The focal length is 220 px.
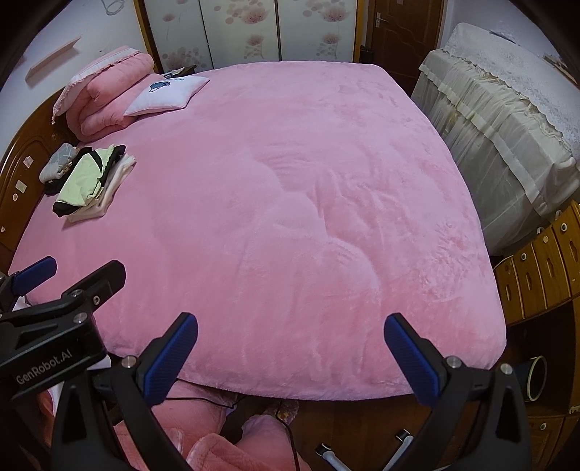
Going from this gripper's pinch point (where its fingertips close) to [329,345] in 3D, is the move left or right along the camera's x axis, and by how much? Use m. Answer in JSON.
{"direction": "right", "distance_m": 0.067}

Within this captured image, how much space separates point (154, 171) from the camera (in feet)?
2.035

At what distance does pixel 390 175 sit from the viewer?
1.721 ft

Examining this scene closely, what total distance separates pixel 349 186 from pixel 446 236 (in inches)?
10.57

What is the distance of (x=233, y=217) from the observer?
48.9cm

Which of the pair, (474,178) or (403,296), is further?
(474,178)

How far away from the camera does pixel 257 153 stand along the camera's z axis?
0.595 metres

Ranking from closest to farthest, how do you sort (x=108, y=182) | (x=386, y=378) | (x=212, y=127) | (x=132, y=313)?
(x=386, y=378) < (x=132, y=313) < (x=108, y=182) < (x=212, y=127)

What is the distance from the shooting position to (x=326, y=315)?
0.382m

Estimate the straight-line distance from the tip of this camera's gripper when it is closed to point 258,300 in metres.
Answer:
0.288

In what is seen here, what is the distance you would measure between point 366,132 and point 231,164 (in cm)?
44.3

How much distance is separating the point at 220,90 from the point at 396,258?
45.86 inches

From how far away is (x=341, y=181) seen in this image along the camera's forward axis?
522mm

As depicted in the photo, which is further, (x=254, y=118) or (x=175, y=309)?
(x=254, y=118)

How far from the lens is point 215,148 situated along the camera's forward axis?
2.077ft

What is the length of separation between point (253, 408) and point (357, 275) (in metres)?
0.745

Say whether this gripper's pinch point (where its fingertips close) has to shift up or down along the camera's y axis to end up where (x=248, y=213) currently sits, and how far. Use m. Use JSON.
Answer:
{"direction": "up", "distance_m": 0.116}

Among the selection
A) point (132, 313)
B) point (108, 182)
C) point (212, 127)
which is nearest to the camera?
point (132, 313)

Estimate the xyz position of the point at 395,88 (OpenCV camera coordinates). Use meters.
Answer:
(0.544, -0.827, 0.832)

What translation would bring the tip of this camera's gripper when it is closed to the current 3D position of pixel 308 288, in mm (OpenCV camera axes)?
(32, 37, 278)

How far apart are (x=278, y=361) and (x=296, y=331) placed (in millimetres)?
64

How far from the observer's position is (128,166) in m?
0.623

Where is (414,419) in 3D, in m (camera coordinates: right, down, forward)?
(0.543, 0.745, 0.637)

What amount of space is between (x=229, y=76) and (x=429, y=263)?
1.418 m

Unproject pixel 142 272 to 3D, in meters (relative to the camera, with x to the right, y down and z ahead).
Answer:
(-0.354, 0.056, 0.446)

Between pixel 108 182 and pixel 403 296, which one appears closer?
pixel 403 296

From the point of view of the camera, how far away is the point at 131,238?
493mm
